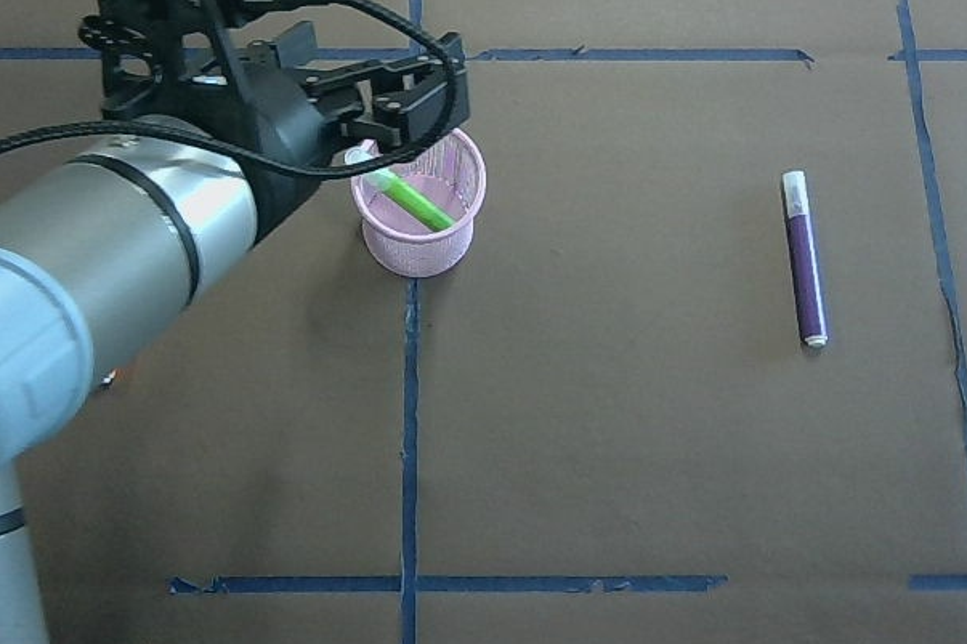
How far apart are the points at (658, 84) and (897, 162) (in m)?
0.192
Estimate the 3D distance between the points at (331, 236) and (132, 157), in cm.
41.5
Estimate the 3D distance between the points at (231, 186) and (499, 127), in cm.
44.7
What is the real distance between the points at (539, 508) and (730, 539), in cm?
13.1
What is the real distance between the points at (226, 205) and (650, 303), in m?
0.455
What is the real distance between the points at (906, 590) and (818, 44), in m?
0.415
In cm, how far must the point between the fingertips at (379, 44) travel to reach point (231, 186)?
18.5
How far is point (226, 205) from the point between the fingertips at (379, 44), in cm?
19.2
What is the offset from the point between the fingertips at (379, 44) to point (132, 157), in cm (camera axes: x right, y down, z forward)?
-8.6, 6.7, -17.8
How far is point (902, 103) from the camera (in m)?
0.888
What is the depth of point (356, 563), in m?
0.761
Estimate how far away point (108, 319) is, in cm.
39.4
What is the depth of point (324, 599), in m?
0.755
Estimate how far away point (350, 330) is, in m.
0.820
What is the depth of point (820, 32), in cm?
90.9
